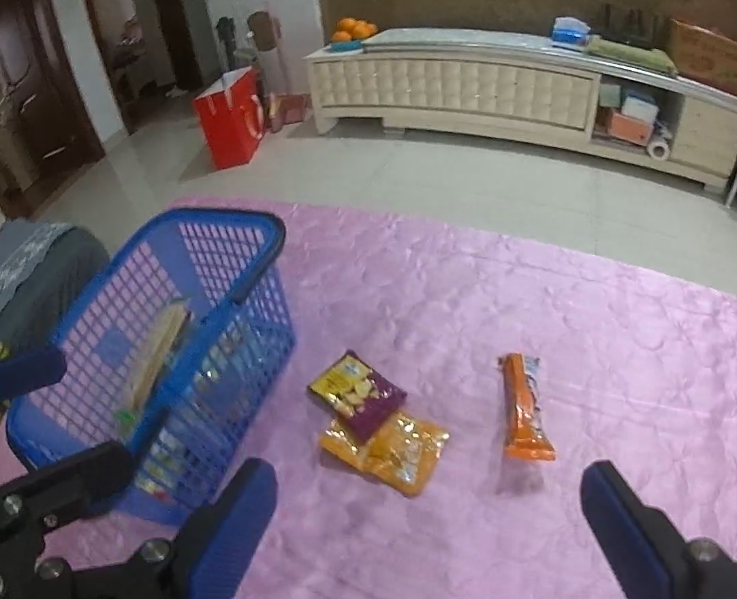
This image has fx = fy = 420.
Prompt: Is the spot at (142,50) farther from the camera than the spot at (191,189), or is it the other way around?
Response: The spot at (142,50)

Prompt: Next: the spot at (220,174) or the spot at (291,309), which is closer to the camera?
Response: The spot at (291,309)

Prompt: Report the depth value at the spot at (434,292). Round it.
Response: Roughly 41 cm

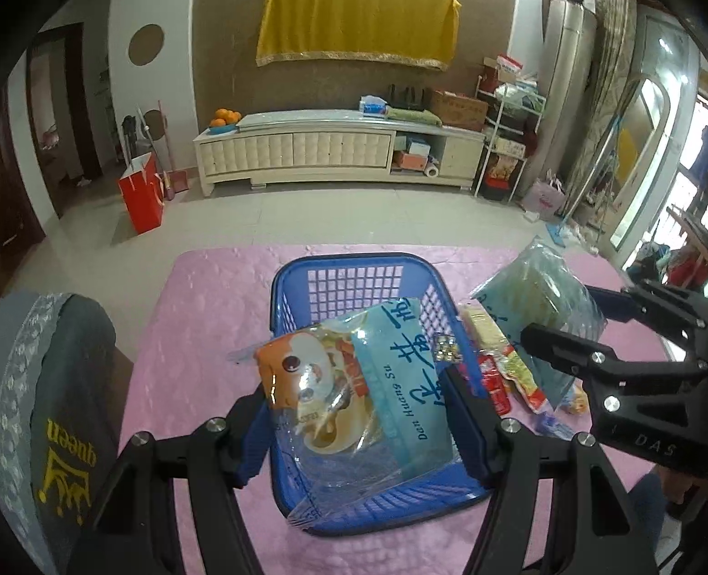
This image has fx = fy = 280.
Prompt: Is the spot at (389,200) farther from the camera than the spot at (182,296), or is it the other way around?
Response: The spot at (389,200)

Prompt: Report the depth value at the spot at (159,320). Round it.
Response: Roughly 37 cm

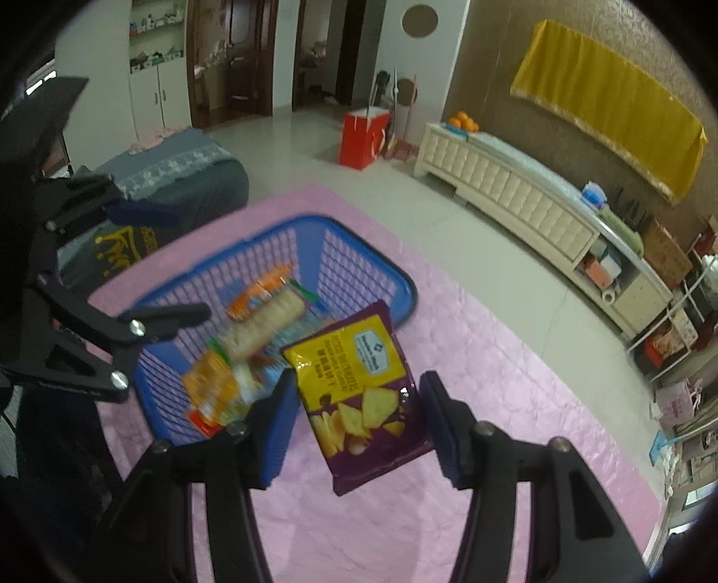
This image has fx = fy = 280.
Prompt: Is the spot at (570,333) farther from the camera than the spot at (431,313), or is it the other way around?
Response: The spot at (570,333)

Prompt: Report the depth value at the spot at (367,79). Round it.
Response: Roughly 246 cm

